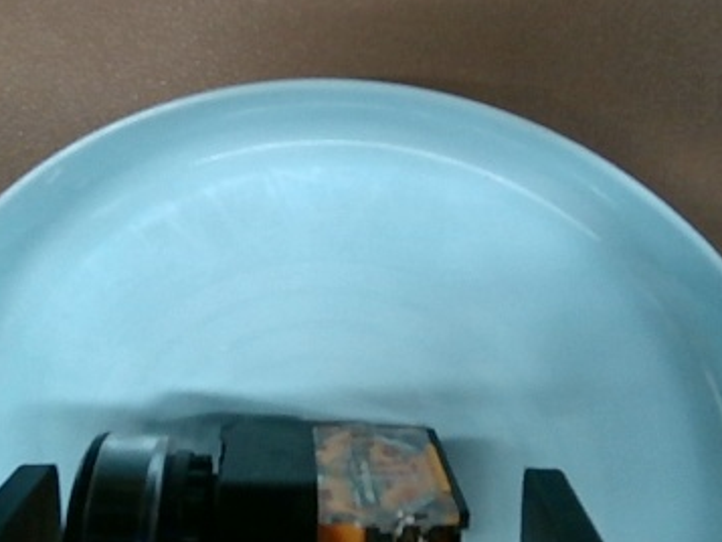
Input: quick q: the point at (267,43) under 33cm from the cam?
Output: yes
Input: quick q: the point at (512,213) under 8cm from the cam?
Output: no
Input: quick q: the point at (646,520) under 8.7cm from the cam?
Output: no
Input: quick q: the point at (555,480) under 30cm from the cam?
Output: yes
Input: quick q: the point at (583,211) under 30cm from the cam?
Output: yes
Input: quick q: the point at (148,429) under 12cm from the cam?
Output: no
